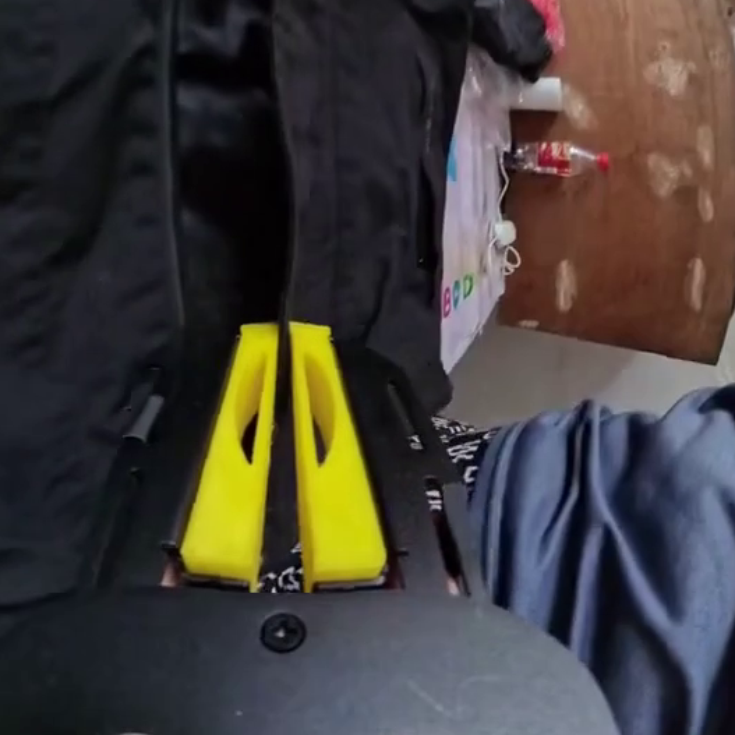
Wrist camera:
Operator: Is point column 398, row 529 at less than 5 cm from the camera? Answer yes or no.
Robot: no
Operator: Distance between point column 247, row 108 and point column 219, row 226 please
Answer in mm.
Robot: I'd say 53 mm.
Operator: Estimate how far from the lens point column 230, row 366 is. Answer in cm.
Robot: That's 10.0 cm.
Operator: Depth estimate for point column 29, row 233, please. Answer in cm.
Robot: Close to 7.9 cm.
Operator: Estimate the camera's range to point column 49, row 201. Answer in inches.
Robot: I'd estimate 3.2 in.
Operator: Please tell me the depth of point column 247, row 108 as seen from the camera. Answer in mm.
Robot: Somewhere near 135 mm.
